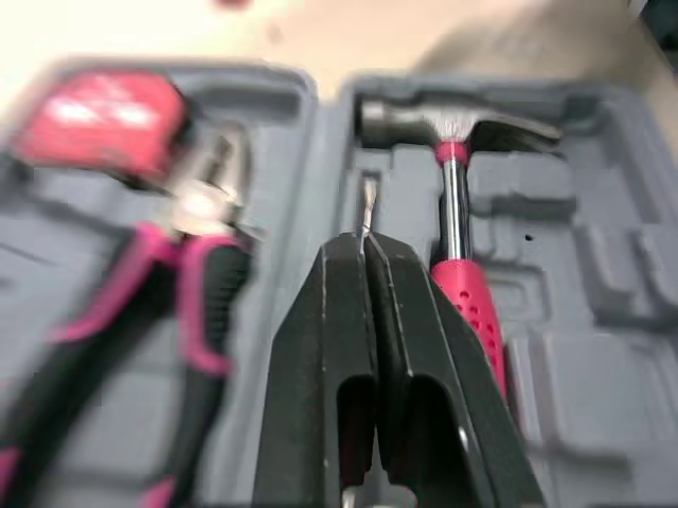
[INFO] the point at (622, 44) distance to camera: 21.5 cm
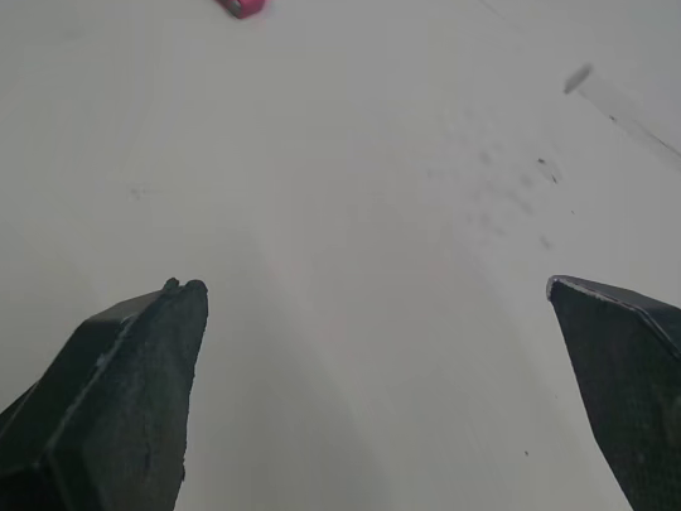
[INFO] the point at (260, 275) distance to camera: 15.0 cm
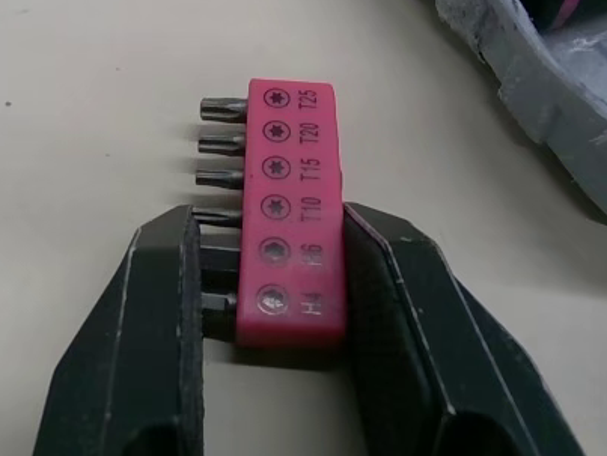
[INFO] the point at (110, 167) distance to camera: 10.2 cm
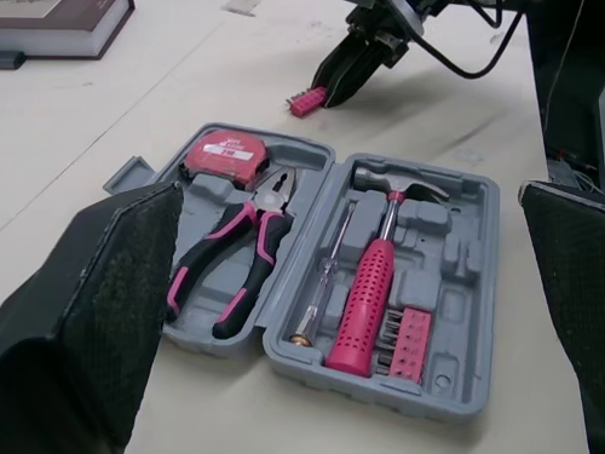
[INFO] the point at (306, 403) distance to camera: 25.0 cm
